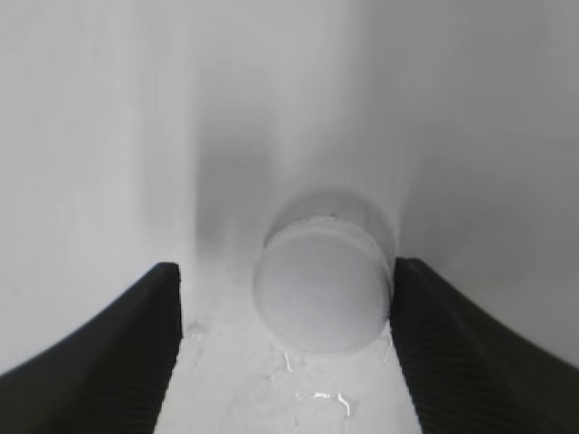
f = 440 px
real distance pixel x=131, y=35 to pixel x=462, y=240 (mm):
119
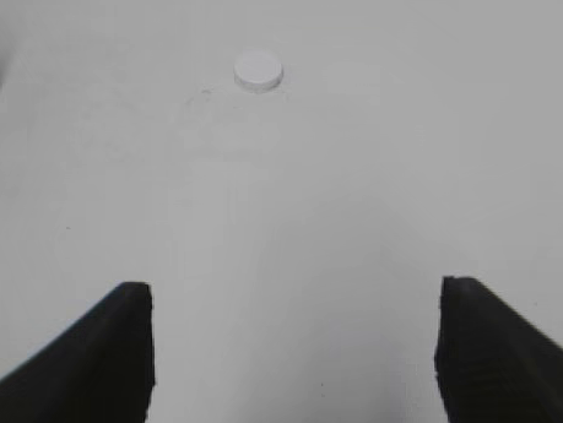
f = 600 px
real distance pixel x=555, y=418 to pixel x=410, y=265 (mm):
309
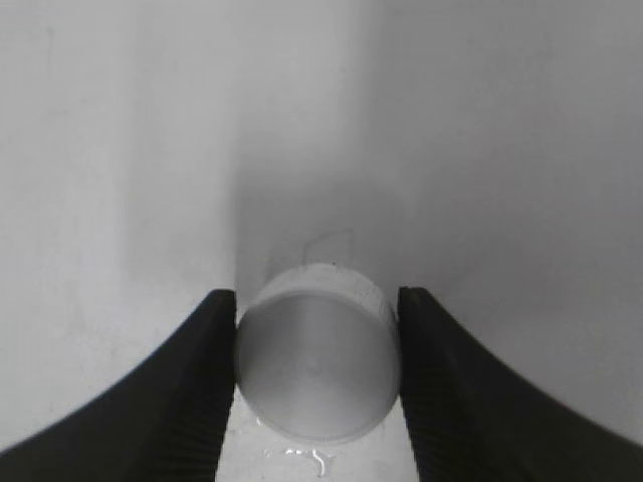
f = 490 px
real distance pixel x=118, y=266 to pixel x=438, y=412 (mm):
111
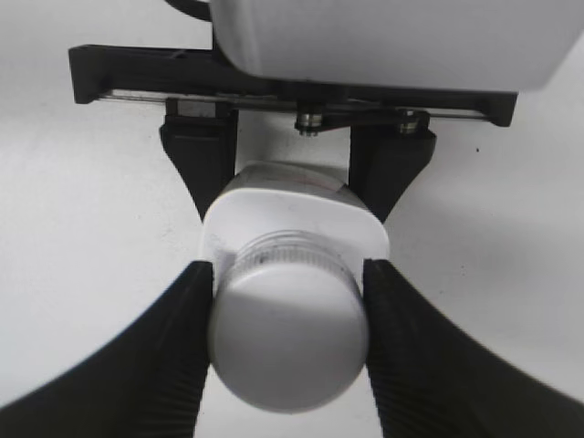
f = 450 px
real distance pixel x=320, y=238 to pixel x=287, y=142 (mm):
96
